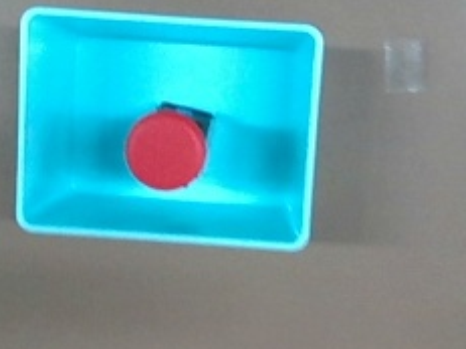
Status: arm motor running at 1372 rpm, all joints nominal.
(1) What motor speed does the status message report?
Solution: 1372 rpm
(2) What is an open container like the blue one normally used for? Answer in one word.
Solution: Storage
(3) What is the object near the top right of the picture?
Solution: A small clear, squarish piece
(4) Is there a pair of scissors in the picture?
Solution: No, there isn't.
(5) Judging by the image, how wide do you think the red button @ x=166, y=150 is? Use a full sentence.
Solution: The red button @ x=166, y=150 measures 3.8 cm across.
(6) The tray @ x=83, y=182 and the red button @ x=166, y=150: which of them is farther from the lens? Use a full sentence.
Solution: Comparing the tray @ x=83, y=182 with the red button @ x=166, y=150, the object at greater depth is the tray.
